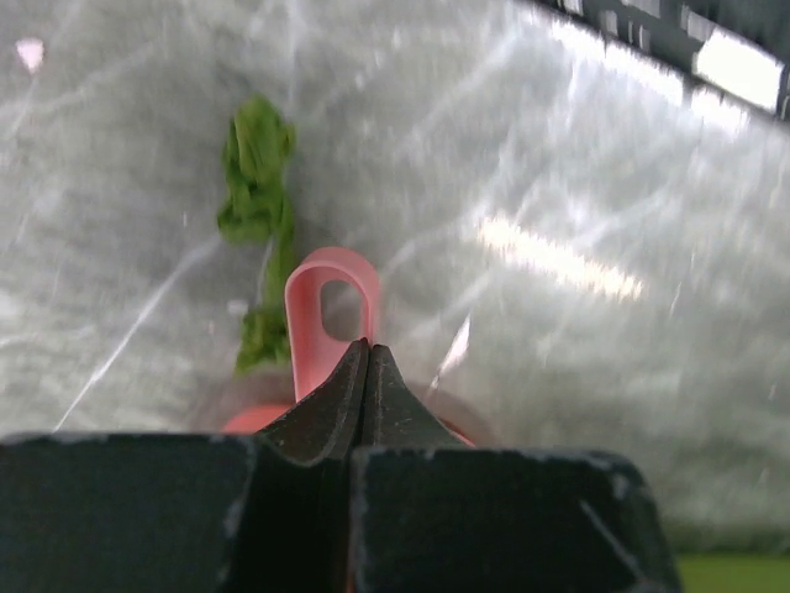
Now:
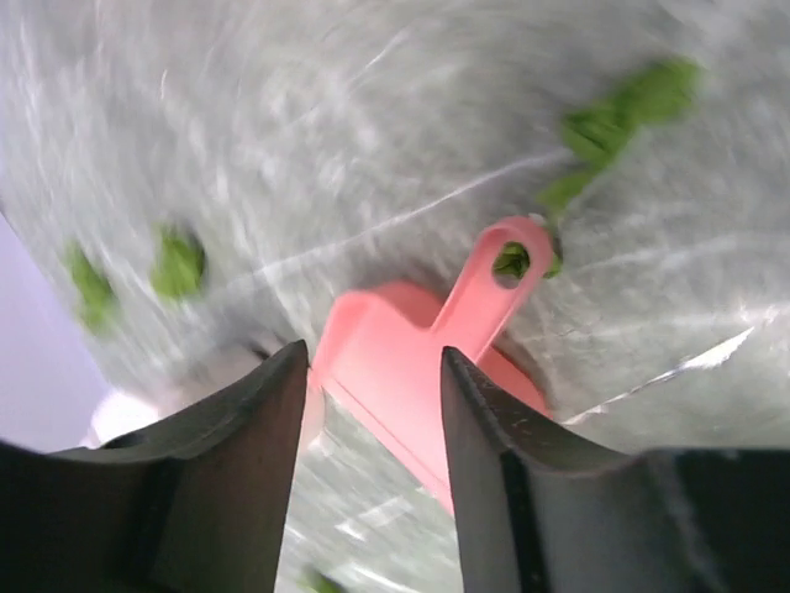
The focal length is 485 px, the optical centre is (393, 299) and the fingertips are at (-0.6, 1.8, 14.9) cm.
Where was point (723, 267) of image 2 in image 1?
[418, 271]
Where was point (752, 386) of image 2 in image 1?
[499, 355]
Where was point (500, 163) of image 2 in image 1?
[168, 269]
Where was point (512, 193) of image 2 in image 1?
[199, 291]
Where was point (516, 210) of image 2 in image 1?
[213, 307]
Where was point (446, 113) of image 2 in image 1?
[77, 243]
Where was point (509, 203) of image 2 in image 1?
[201, 302]
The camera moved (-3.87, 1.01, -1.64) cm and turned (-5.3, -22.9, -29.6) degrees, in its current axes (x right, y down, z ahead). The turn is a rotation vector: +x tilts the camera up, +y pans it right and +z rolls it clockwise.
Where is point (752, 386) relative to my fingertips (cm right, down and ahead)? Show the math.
Match in image 1: (499, 355)
Lens distortion: too large to triangulate
Depth ≈ 18.4 cm
Right of the camera ≈ 13.8 cm
Down from the camera ≈ 3.3 cm
Offset = (right, down, depth) - fingertips = (13.8, 3.3, 18.4) - (-0.6, 1.8, 14.9) = (14.4, 1.5, 3.5) cm
Between the fingers? no
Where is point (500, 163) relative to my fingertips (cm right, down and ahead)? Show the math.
Match in image 1: (168, 269)
Lens distortion: small
Without the rotation = (168, 269) rotated by (5.3, 22.9, 29.6) degrees = (418, 176)
Disparity in x = 418 - 500 = -82 px
Pixels from centre = 418 - 393 = 25 px
Depth = (focal length · move right - pixels from centre · move ahead) / disparity = (485 · (-3.87) - 25 · (-1.64)) / (-82) = (-1876.95 - (-41)) / (-82) = -1835.95 / (-82) = 22.4 cm
Right of the camera = (x - centre x) · depth / focal length = (500 - 393) · 22.4 / 485 = 4.9 cm
Down from the camera = (y - centre y) · depth / focal length = (163 - 299) · 22.4 / 485 = -6.3 cm
Offset = (right, down, depth) - fingertips = (4.9, -6.3, 22.4) - (-0.6, 1.8, 14.9) = (5.5, -8.1, 7.5) cm
Between the fingers? no
